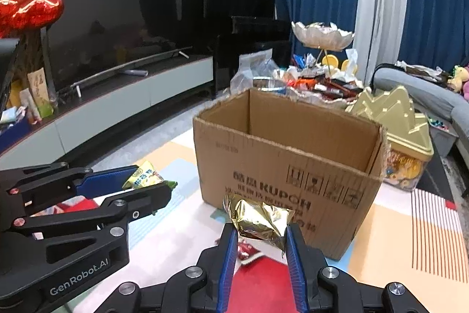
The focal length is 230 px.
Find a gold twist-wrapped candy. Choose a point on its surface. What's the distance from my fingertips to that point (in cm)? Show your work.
Where the fingertips would meet: pixel (263, 230), depth ≈ 12.9 cm
Gold twist-wrapped candy: pixel (254, 219), depth ≈ 11.8 cm
Ahead = object depth − fingertip depth = 11.8 − 12.9 = -1.1 cm
Right of the fingertips ≈ -0.5 cm
Down from the fingertips ≈ -0.9 cm
Straight-line distance = √(ahead² + right² + down²) = √((-1.1)² + (-0.5)² + (-0.9)²) = 1.5 cm
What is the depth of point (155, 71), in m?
1.280
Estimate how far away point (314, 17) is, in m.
2.147
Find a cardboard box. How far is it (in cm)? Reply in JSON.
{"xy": [317, 162], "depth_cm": 21.2}
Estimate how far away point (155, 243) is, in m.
0.290
